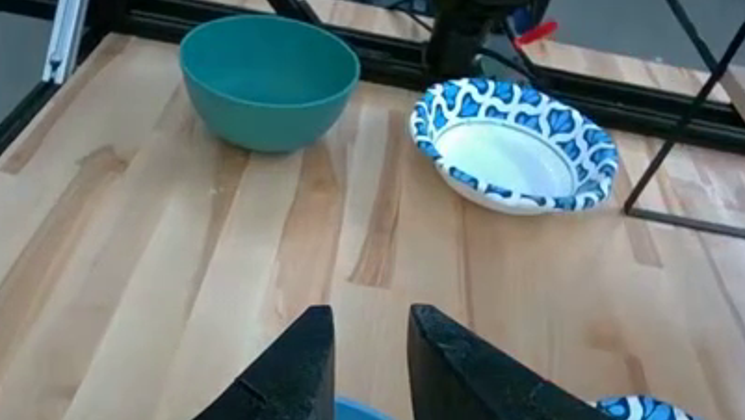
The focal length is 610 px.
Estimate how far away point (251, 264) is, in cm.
43.2
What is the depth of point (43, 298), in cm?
38.7
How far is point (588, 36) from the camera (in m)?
2.902
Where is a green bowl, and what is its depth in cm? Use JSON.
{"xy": [268, 69], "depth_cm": 57.7}
